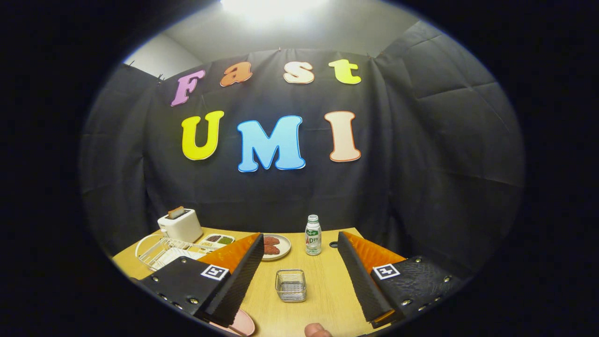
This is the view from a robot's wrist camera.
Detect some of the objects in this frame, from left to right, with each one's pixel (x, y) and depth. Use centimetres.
- yellow letter U: [189, 148]; 68.6 cm
- white round plate: [284, 245]; 58.2 cm
- blue letter M: [284, 136]; 72.0 cm
- white bottle: [313, 230]; 49.8 cm

